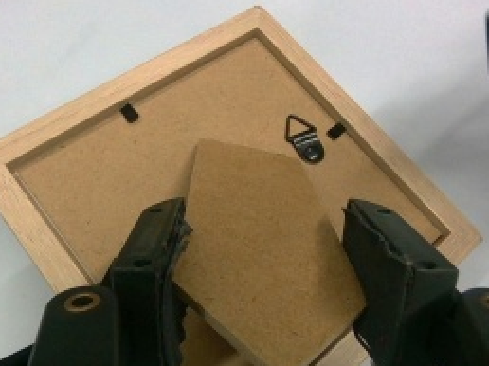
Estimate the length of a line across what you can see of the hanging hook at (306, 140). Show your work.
Actual size ≈ 1.8 cm
Endpoints: (287, 121), (323, 157)
Apparent size = √((323 - 287)² + (157 - 121)²) = 51 px
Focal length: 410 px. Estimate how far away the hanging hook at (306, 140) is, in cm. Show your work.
Depth = focal length · actual size / apparent size = 410 · 1.8 / 51 = 14.5 cm
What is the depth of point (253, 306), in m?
0.082
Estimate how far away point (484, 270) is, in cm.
16.3
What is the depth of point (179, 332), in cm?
8.7
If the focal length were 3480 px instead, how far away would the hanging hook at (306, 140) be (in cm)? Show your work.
Depth = focal length · actual size / apparent size = 3480 · 1.8 / 51 = 122.8 cm
